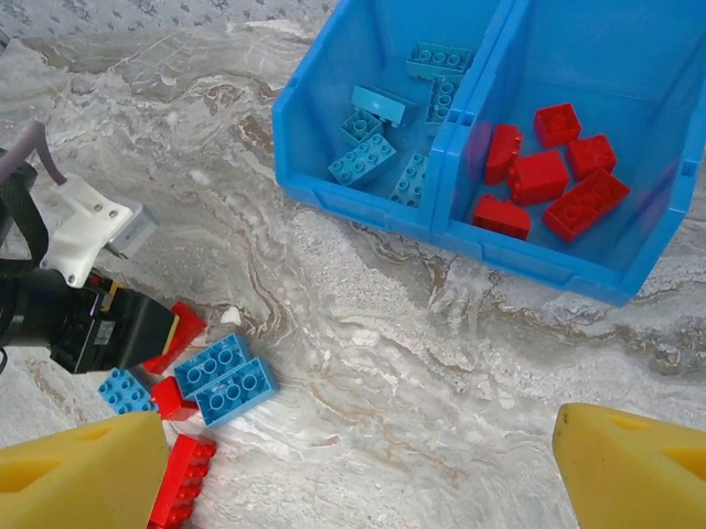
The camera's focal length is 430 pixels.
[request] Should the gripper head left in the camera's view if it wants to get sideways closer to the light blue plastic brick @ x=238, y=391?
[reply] yes
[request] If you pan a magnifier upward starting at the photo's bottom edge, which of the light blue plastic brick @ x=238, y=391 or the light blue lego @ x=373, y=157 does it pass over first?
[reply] the light blue plastic brick
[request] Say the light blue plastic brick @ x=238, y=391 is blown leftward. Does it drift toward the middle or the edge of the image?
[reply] the edge
